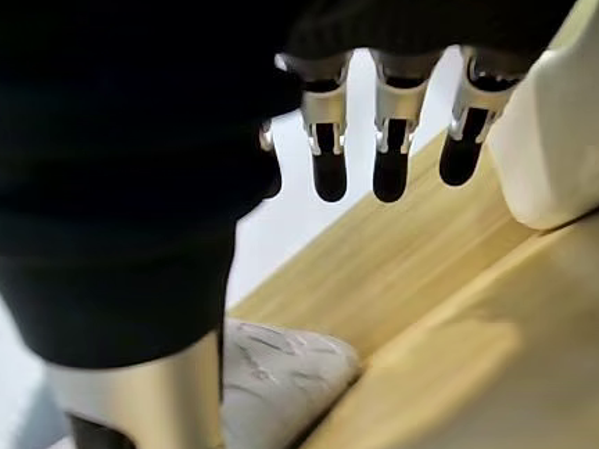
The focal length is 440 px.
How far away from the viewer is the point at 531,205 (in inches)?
6.56

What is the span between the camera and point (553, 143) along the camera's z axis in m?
0.146

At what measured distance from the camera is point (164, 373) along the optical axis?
59 mm

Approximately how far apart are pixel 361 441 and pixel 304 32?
9.9 centimetres

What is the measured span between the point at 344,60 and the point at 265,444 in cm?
11.8

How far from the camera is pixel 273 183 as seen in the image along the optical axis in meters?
0.066

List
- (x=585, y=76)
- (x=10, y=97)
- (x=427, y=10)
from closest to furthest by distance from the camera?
(x=10, y=97) → (x=427, y=10) → (x=585, y=76)

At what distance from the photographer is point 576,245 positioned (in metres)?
0.131

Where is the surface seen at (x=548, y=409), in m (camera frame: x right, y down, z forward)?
(0.041, 0.030, 0.066)

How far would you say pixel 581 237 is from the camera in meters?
0.133

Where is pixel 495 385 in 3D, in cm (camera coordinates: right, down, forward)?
(4.3, 3.5, 9.0)

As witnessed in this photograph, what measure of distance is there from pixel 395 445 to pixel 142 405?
0.064 m

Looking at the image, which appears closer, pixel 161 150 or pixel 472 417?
pixel 161 150

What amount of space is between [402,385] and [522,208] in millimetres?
90

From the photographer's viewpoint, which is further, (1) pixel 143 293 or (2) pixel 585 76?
(2) pixel 585 76

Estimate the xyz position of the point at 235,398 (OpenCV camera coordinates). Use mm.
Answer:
(-22, 58, 139)

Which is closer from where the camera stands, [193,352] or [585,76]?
[193,352]

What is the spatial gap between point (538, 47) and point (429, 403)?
8.1cm

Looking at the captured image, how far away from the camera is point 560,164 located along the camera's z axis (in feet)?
0.478

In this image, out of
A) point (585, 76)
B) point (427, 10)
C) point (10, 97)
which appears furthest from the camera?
point (585, 76)

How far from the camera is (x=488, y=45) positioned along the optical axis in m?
0.079

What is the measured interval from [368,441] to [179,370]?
70 mm

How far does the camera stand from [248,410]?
5.44 inches
